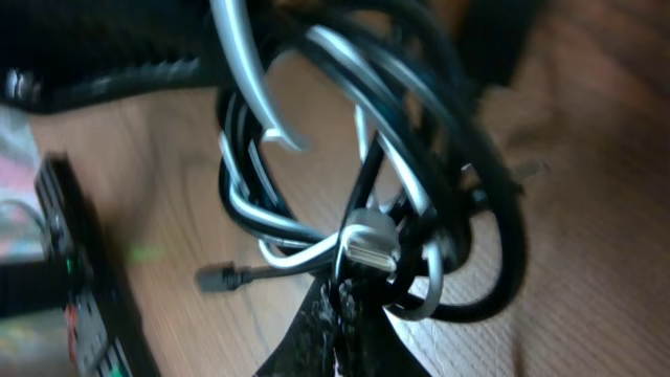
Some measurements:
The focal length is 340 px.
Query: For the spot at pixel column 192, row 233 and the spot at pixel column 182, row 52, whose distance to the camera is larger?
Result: My answer is the spot at pixel column 192, row 233.
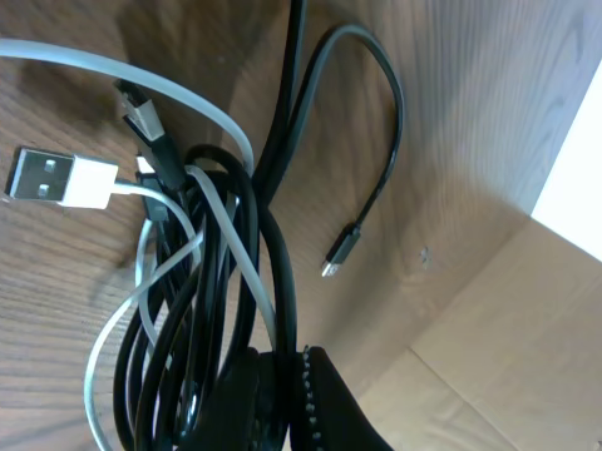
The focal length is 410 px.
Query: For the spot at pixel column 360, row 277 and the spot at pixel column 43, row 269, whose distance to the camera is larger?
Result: My answer is the spot at pixel column 360, row 277.
